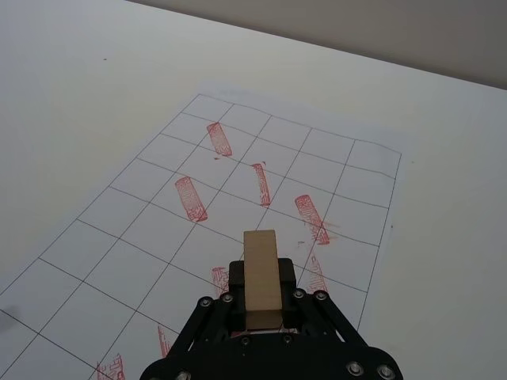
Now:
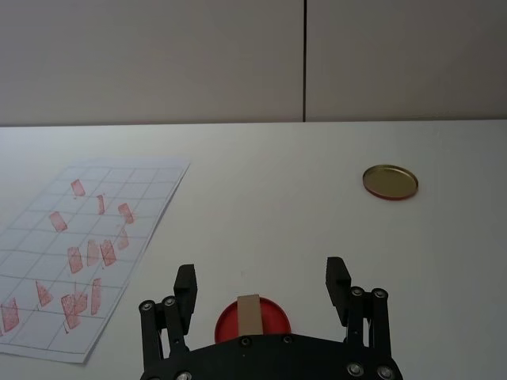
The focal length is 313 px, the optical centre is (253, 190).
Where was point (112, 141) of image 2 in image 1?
[271, 68]
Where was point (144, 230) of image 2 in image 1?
[354, 271]
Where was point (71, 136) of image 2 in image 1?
[206, 45]
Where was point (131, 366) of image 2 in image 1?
out of view
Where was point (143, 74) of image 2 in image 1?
out of view
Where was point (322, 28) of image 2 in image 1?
out of view
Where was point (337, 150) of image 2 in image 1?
out of view
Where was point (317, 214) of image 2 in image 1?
out of view
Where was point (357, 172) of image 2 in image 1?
out of view
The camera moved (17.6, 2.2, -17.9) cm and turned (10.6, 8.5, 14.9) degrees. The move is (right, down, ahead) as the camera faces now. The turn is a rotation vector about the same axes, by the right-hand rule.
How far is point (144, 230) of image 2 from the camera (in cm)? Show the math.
In image 1: (354, 271)
Lens distortion: small
Without the rotation = (354, 271) rotated by (-10.6, -8.5, -14.9) degrees = (334, 307)
Shift in x = 334 - 144 = 190 px
Pixels from centre = 334 - 253 = 81 px
Depth = (focal length * move right - pixels from centre * move ahead) / shift = (313 * 17.6 - 81 * (-17.9)) / 190 = (5508.8 - (-1449.9)) / 190 = 6958.7 / 190 = 36.6 cm
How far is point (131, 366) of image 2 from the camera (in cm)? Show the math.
In image 1: out of view, so can't triangulate
Estimated depth ≈ 24.7 cm
